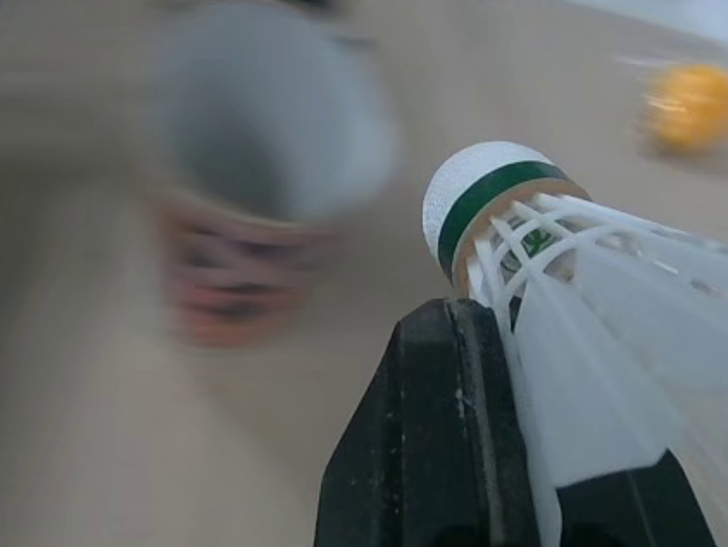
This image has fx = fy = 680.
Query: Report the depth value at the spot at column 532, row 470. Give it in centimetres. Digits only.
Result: 6.1
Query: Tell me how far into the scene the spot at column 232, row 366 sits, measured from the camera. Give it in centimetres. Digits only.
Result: 26.6
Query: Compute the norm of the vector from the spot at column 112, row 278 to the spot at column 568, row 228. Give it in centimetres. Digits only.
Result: 23.0
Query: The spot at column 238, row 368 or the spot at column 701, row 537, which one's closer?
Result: spot at column 701, row 537
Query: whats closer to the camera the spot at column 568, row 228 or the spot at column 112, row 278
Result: spot at column 568, row 228
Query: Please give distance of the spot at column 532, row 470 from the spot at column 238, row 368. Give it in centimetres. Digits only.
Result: 21.5
